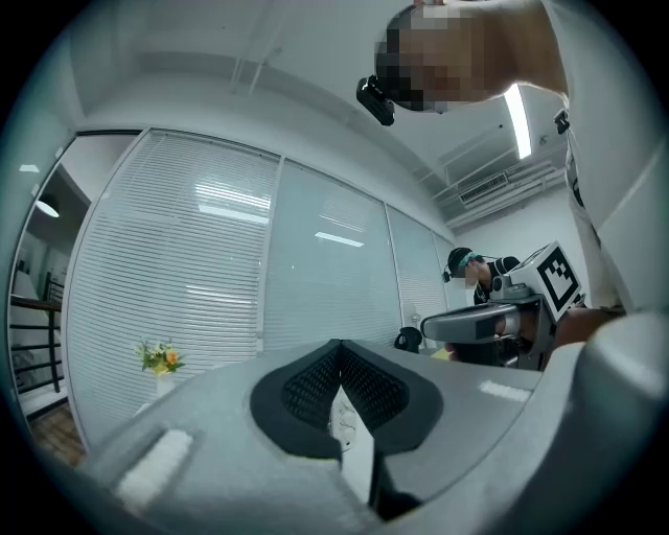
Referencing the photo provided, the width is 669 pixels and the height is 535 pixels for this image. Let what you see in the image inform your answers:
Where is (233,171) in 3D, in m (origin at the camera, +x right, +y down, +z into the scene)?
(-0.641, -0.591, 0.804)

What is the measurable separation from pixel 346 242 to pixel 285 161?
776 millimetres

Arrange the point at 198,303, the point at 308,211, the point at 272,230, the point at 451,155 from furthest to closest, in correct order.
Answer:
the point at 451,155
the point at 308,211
the point at 272,230
the point at 198,303

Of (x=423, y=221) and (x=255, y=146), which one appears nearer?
(x=255, y=146)

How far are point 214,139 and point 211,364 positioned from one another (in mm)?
1356

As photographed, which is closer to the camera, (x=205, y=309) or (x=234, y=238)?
(x=205, y=309)

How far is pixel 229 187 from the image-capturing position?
2.537 feet

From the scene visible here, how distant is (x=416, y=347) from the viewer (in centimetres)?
106.3

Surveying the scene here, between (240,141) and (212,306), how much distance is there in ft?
3.576

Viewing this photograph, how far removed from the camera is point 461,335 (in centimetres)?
13.0

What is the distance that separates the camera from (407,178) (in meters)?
2.154

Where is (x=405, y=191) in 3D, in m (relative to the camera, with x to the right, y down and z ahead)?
(0.945, -1.013, 1.942)

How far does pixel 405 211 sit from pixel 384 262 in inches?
34.95

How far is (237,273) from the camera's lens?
708mm

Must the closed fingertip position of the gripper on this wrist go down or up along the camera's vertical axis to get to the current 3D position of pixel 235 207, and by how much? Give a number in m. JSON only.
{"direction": "up", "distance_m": 0.382}

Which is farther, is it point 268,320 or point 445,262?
point 445,262

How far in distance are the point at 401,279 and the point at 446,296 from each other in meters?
1.077

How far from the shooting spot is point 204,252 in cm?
63.8

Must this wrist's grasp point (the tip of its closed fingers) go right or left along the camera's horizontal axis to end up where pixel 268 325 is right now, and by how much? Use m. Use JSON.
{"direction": "left", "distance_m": 0.342}

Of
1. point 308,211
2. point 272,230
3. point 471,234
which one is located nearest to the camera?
point 272,230

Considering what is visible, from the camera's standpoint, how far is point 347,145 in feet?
4.982

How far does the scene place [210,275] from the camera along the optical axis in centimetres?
63.4

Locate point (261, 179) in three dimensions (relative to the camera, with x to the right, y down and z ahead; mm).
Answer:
(-483, -568, 903)

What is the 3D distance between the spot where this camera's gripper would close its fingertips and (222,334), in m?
0.762

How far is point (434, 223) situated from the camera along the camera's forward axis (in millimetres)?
2238

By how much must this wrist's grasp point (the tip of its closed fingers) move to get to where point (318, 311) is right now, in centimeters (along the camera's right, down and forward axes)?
(-10.8, 21.2, 77.0)

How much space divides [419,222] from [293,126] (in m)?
1.832
